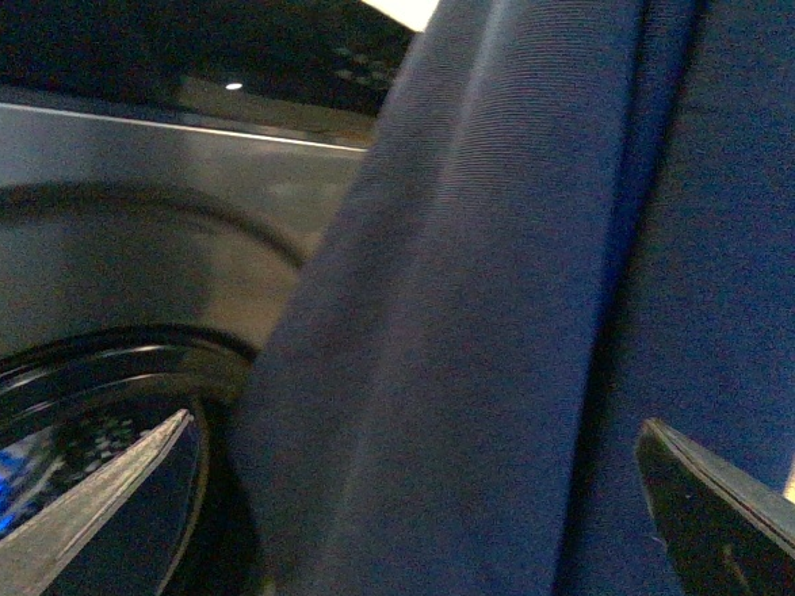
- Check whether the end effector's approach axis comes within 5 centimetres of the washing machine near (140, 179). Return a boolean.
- false
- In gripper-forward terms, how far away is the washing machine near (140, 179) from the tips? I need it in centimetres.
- 16 centimetres
